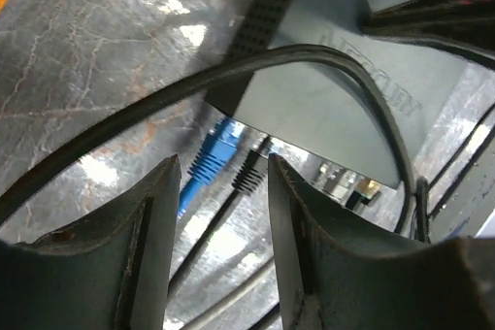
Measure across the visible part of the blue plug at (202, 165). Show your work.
Real size ≈ 1.2 cm
Endpoints: (193, 160), (217, 173)
Apparent size = sqrt((217 - 193)^2 + (173 - 160)^2) = 27 px
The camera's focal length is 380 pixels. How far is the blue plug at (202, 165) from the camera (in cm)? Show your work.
Depth = focal length * real size / apparent size = 380 * 1.2 / 27 = 16.9 cm
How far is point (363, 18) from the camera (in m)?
0.179
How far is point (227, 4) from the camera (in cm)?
16.7
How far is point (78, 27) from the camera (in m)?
0.138
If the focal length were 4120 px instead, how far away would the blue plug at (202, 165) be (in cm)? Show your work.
Depth = focal length * real size / apparent size = 4120 * 1.2 / 27 = 183.1 cm
